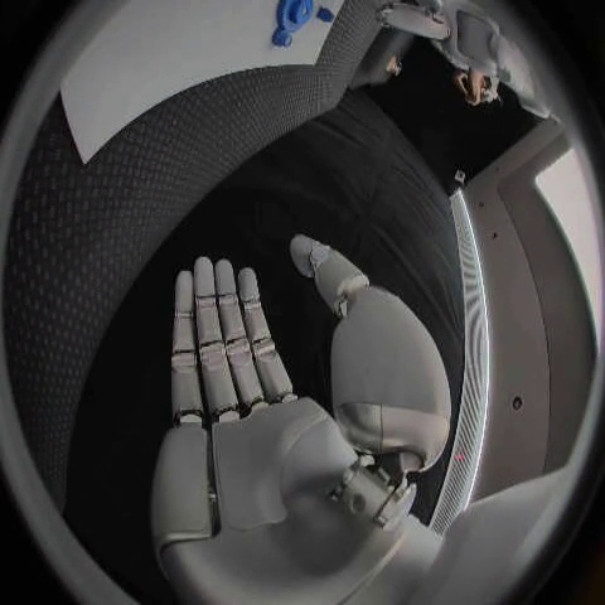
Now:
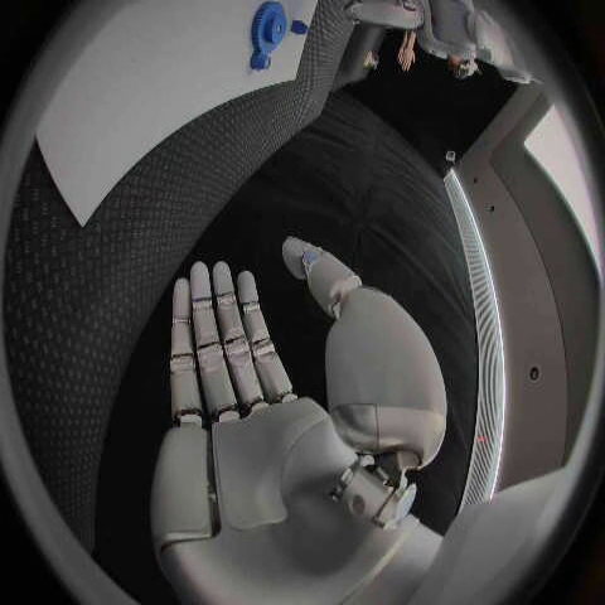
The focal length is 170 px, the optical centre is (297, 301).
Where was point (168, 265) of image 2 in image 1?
[162, 223]
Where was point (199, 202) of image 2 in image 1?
[203, 166]
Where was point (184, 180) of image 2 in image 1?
[190, 140]
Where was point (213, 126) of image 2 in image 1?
[227, 92]
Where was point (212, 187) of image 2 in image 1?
[217, 153]
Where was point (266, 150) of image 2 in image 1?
[276, 129]
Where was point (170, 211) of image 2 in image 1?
[172, 168]
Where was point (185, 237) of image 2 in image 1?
[184, 199]
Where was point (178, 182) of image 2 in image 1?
[184, 140]
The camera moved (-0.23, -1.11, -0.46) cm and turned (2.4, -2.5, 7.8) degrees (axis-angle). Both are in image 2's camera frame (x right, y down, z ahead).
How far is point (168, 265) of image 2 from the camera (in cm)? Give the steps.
In image 1: (162, 223)
Lens distortion: too large to triangulate
Depth by eye ≈ 18.7 cm
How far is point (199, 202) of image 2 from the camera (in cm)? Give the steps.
In image 1: (203, 166)
Lens distortion: too large to triangulate
Depth by eye ≈ 20.0 cm
